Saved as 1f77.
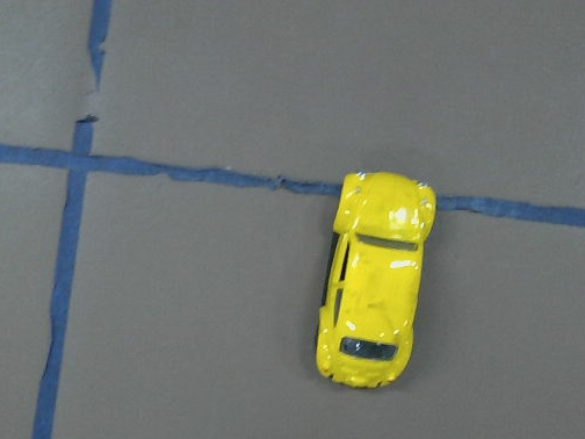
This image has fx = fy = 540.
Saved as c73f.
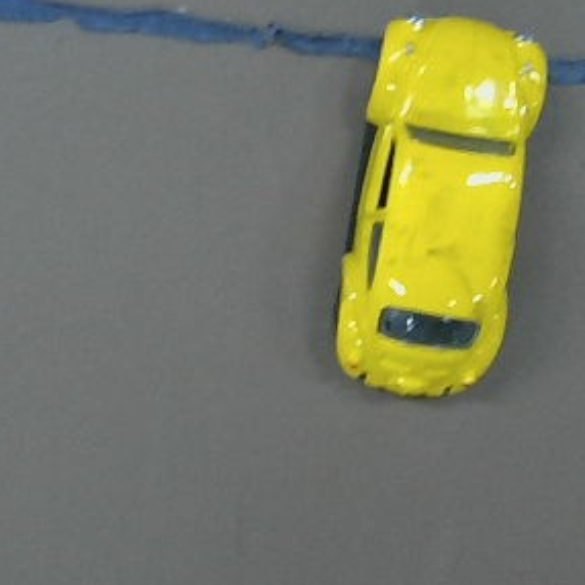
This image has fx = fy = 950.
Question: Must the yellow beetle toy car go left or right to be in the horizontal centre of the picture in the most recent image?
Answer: Left.

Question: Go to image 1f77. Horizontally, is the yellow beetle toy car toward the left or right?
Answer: Right.

